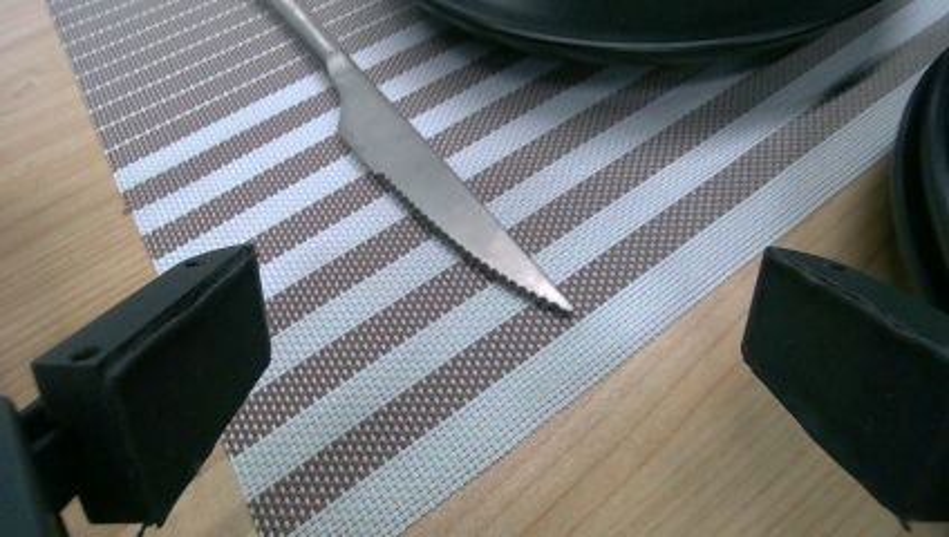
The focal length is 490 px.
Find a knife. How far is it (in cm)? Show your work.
Pixel: (383, 139)
Opposite edges: (390, 182), (428, 147)
Size in the image = √((428 - 390)² + (182 - 147)²) = 52 px
Actual size ≈ 1.7 cm
Distance = focal length · actual size / size in the image = 490 · 1.7 / 52 = 16.0 cm
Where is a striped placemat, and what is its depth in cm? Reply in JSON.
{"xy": [643, 168], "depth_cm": 14.8}
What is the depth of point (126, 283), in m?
0.142
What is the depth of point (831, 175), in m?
0.142
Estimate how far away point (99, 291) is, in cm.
14.1
